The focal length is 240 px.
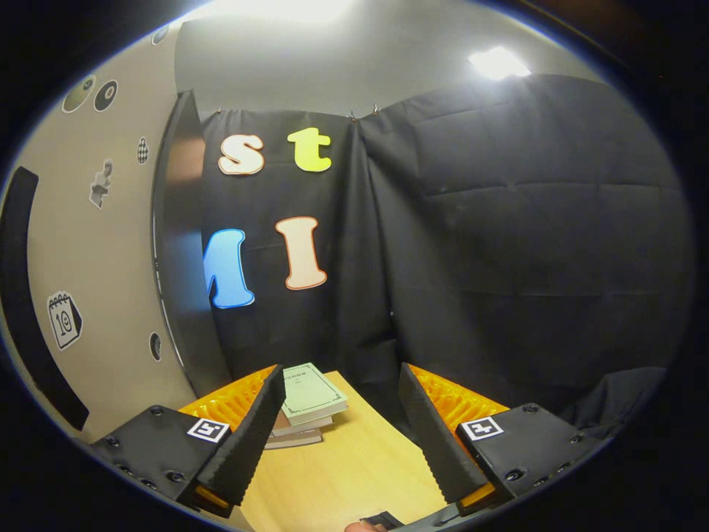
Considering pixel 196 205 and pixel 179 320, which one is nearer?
pixel 179 320

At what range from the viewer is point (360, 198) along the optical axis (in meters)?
0.864

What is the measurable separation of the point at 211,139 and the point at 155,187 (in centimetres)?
60.3

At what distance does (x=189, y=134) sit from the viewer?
32.3cm

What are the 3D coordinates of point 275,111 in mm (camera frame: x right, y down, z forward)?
(-320, -747, 762)

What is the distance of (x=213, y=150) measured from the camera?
635mm

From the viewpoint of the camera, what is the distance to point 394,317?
0.843 m

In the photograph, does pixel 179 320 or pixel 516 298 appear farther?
pixel 516 298

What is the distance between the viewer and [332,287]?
851 mm

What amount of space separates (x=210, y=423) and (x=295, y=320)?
74.5 centimetres

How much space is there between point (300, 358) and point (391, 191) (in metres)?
0.766

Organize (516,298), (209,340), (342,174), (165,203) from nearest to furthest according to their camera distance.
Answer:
(165,203) < (209,340) < (516,298) < (342,174)

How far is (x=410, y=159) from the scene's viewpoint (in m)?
0.751

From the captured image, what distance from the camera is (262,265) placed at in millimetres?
726

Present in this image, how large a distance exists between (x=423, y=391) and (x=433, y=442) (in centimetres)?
3.6

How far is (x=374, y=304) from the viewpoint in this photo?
2.800 feet

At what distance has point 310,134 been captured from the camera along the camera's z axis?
83.0 cm

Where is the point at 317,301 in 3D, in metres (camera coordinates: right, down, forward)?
(-0.129, 0.144, 0.819)

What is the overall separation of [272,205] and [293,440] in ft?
2.613

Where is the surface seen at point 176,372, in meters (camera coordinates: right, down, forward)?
(-0.268, 0.183, 0.247)

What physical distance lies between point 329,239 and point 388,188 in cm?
30.7

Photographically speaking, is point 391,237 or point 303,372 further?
point 391,237

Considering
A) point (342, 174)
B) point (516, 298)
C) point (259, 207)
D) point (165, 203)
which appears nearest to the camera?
point (165, 203)
